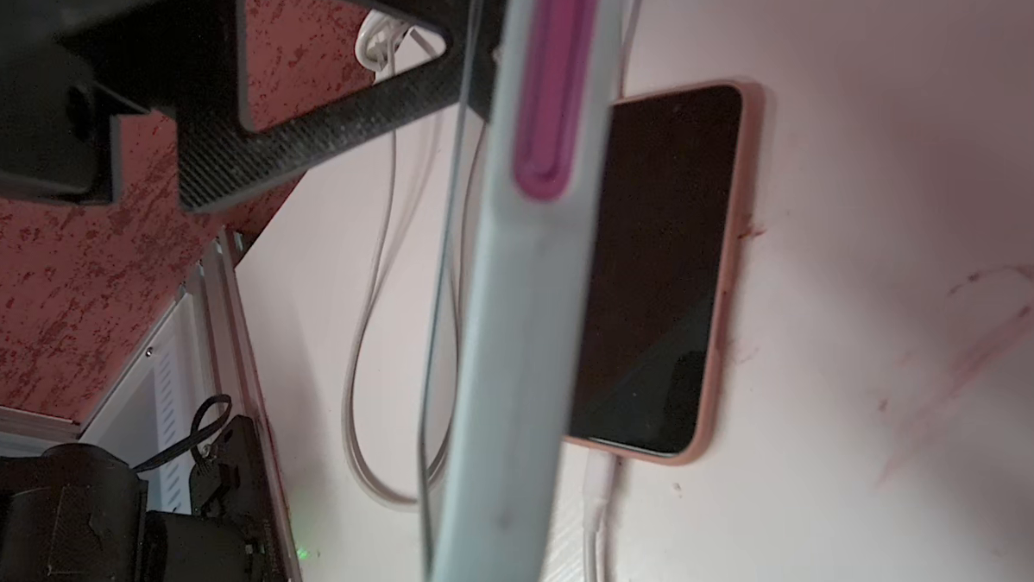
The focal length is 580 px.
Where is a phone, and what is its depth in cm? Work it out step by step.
Pixel: (667, 221)
Edges: (637, 458), (687, 89)
Size in the image = √((687 - 637)² + (458 - 89)²) = 372 px
Real size ≈ 14.7 cm
Depth = focal length · real size / size in the image = 580 · 14.7 / 372 = 22.9 cm
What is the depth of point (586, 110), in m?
0.053
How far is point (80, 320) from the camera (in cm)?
57.3
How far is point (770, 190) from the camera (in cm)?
22.6
